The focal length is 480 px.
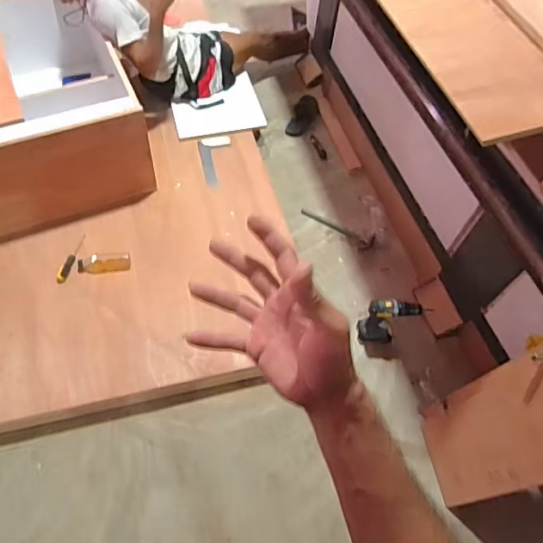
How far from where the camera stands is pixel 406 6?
1.212 metres

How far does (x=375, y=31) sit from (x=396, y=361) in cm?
116.6

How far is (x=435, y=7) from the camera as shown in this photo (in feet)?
3.966

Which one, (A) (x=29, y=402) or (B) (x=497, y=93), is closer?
(B) (x=497, y=93)

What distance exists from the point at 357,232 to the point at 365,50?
772 millimetres

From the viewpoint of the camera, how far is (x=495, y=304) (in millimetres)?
1494

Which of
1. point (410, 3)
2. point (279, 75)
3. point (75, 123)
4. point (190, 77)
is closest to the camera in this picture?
point (410, 3)

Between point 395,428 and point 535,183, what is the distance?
849mm

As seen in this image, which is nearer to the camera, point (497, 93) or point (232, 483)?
point (497, 93)

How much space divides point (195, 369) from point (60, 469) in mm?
491

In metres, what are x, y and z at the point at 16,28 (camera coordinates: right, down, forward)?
(-1.110, -1.055, 1.961)

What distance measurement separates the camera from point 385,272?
6.251 feet

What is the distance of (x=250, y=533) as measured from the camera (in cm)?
138.1

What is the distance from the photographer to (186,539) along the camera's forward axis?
1.360m

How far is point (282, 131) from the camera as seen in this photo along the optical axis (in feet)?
7.298

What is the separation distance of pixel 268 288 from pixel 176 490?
118.5cm

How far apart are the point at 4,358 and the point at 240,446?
815mm

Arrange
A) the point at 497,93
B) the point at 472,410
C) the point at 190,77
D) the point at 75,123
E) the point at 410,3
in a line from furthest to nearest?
the point at 190,77 → the point at 75,123 → the point at 472,410 → the point at 410,3 → the point at 497,93

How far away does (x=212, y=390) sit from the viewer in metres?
1.508

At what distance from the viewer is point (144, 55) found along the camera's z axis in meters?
1.815

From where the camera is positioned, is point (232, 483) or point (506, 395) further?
point (232, 483)

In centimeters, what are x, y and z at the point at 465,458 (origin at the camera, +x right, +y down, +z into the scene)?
(51.8, 50.4, 137.1)

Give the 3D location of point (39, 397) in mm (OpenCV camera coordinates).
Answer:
(-723, 388, 1446)
